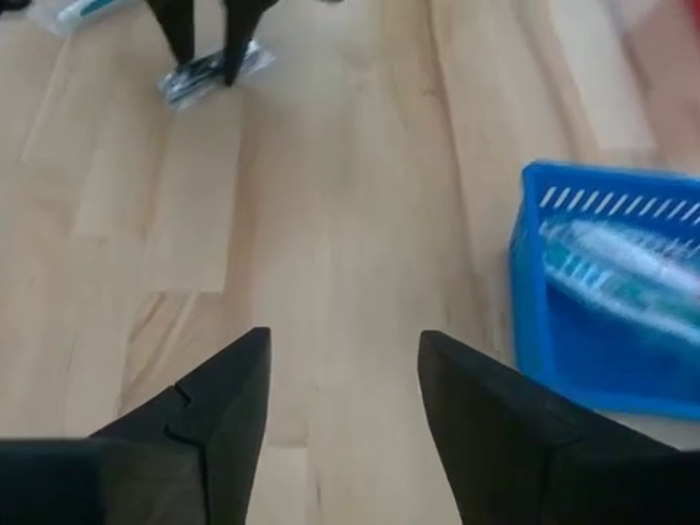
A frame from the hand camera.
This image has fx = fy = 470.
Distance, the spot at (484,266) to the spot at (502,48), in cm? About 18.5 centimeters apart.
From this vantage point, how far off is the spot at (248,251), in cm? Close to 26.2 centimeters.
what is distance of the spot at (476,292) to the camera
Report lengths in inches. I'd estimate 10.4 inches.
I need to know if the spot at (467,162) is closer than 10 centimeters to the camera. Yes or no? No
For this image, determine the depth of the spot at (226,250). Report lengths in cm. Looks like 26.1 centimeters.
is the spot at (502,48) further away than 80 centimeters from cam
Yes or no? No
